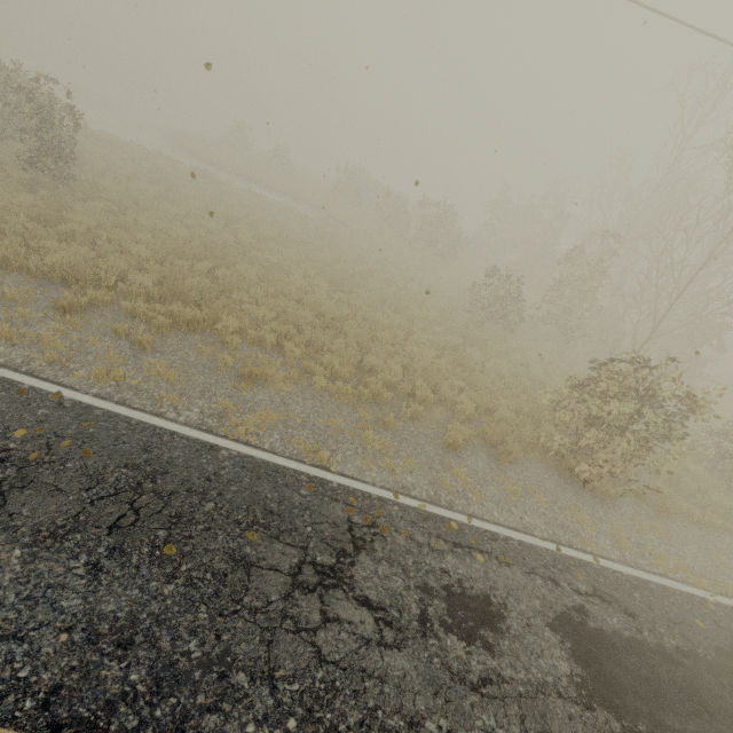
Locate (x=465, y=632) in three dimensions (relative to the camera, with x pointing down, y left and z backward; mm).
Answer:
(3423, -1273, -4711)

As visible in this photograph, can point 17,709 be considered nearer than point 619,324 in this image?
Yes

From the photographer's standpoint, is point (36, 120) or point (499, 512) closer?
point (499, 512)

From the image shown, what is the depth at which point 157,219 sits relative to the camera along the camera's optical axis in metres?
13.2

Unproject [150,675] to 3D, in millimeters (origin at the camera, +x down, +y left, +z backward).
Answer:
(2844, 1989, -3377)

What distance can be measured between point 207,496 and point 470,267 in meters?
24.0

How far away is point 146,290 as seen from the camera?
9.02 meters

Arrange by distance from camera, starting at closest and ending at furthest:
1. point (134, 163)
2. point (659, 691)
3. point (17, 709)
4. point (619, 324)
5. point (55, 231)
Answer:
point (17, 709), point (659, 691), point (55, 231), point (619, 324), point (134, 163)

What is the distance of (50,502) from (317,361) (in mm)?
5650

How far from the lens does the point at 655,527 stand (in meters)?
8.35

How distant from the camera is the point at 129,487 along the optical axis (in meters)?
4.79

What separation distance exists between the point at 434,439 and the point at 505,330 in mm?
10420

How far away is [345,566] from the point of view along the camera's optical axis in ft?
16.1

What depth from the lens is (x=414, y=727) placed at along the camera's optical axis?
12.2ft

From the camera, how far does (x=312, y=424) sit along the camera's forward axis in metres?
7.33

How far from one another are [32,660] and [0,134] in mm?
18999

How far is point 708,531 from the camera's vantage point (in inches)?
356

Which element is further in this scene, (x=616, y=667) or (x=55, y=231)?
(x=55, y=231)

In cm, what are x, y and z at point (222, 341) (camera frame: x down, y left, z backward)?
(-58, 338, -862)

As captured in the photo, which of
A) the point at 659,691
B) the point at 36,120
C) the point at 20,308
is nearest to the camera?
the point at 659,691

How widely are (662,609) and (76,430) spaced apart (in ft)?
32.1

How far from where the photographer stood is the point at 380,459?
7.16 metres

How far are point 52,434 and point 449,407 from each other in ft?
26.8
